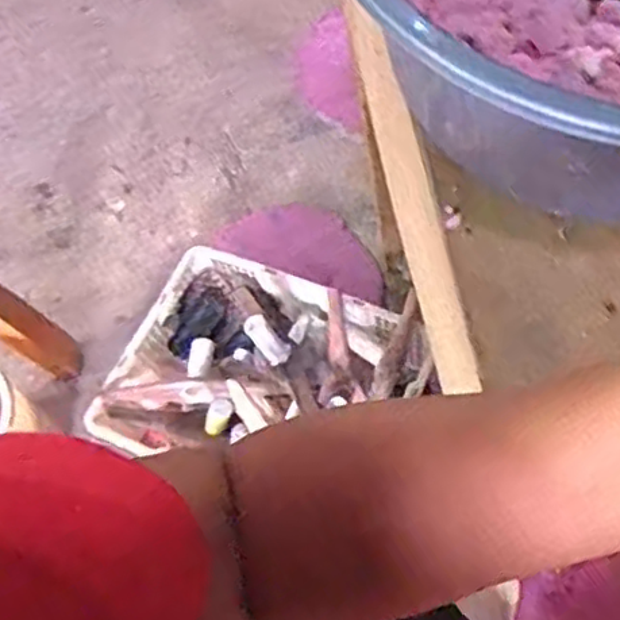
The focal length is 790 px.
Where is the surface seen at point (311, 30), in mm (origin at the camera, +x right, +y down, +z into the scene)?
(10, -657, 1852)

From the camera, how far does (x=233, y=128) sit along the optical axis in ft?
5.789

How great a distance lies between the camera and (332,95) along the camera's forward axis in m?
1.739

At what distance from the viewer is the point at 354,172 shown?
1648 mm

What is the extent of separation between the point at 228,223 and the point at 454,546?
146.0 centimetres

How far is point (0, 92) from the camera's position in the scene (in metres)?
1.910

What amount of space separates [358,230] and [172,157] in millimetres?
446

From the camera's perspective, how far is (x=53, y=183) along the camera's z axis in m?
1.777

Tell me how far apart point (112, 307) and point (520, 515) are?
151.0 centimetres

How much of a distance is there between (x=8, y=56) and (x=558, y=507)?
6.591 feet

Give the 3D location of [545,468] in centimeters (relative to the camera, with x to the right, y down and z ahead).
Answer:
(7.6, 5.1, 24.8)

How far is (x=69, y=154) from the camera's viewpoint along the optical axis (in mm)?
1792

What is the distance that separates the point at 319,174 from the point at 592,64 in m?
1.296

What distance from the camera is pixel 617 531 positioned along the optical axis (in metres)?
0.247

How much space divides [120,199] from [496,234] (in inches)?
52.79

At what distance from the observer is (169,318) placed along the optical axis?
1.433 metres

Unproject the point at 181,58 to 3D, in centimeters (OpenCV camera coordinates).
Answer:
(-28.9, -59.3, 191.3)

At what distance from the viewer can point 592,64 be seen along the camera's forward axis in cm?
39.2
